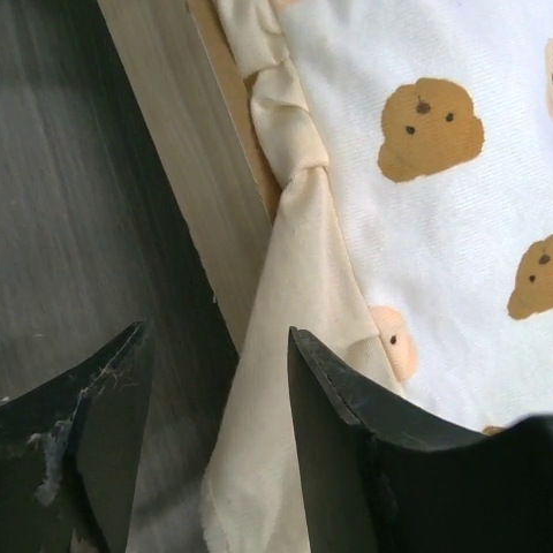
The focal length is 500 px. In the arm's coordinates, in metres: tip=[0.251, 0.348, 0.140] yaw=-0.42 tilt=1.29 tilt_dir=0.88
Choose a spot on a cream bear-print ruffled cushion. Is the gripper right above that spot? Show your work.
Cream bear-print ruffled cushion: at (447, 127)
Spot straight below the gripper: (42, 370)
Gap right in the image ≈ 0.060 m
Gap up in the image ≈ 0.075 m
Image right, in the arm's axes = (cos(yaw), sin(yaw)) = (cos(-0.42), sin(-0.42)) = (0.913, -0.408)
Image up, in the arm's axes = (-sin(yaw), cos(yaw)) = (0.408, 0.913)
Move = gap right * image right + gap up * image up = 0.060 * (0.913, -0.408) + 0.075 * (0.408, 0.913) = (0.085, 0.044) m
New position = tip + move = (0.251, 0.348) + (0.085, 0.044) = (0.336, 0.392) m
Distance to move = sqrt(0.085^2 + 0.044^2) = 0.096 m
Lined up (within 0.02 m)? 0.096 >= 0.02, so no
